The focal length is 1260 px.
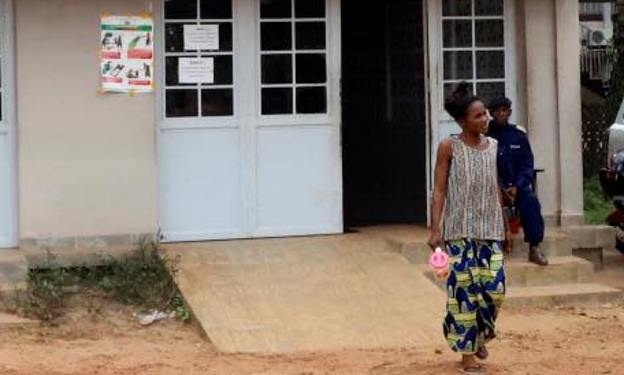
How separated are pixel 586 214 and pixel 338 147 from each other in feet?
11.9

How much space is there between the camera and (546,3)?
35.0ft

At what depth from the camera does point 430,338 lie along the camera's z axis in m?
8.44

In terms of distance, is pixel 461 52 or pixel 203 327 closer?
pixel 203 327

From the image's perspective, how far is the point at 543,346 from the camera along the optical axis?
827 centimetres

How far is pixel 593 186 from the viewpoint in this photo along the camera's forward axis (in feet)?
48.8

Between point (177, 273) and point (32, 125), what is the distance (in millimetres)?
1607

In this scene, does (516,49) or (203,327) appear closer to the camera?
(203,327)

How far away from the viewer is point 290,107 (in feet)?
34.4

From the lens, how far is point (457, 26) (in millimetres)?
10765

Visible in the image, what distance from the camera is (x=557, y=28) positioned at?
34.8 feet

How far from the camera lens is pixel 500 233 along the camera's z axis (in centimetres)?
724

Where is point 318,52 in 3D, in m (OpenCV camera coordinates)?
(0.05, -1.13, 10.53)

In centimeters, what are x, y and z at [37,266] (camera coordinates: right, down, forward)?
(-209, 60, 957)

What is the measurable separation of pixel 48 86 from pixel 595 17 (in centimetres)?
1958

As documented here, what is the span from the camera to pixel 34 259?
9586 millimetres

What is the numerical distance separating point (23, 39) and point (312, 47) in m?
2.40

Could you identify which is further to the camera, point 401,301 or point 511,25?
point 511,25

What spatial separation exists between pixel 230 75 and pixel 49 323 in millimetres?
2604

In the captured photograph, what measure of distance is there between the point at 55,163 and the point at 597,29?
16.6 metres

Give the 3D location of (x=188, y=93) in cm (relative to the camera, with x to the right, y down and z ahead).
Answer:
(-101, -76, 1024)
